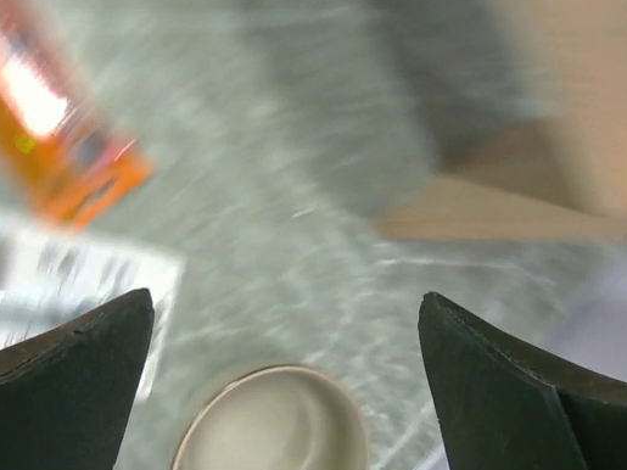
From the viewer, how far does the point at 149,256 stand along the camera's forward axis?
1.109 feet

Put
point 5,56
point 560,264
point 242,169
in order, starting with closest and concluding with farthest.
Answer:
1. point 5,56
2. point 242,169
3. point 560,264

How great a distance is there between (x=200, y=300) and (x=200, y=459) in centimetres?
11.7

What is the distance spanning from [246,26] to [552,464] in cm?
36.8

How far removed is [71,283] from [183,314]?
0.261 feet

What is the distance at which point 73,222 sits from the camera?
314 mm

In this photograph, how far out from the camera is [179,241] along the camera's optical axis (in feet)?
1.14

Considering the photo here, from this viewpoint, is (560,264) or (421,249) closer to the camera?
(421,249)

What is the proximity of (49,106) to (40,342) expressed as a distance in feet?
0.84

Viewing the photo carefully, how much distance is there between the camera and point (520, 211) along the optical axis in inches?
11.04

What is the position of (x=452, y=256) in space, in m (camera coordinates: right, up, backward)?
(0.131, -0.020, -0.458)

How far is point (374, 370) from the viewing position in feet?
1.38

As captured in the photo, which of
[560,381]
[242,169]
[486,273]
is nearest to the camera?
[560,381]

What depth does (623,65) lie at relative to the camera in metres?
0.23

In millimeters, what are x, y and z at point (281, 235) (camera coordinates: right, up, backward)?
(-25, -1, -383)

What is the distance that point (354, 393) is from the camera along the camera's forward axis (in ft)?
1.35

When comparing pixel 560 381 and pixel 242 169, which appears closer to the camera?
pixel 560 381

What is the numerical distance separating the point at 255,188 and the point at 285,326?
0.11 metres

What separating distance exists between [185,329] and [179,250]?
59 mm

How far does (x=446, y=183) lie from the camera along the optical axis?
417 millimetres

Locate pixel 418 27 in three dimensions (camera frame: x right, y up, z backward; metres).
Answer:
(0.095, 0.189, -0.440)

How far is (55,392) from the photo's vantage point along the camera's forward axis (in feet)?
0.29

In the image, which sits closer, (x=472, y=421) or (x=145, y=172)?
(x=472, y=421)
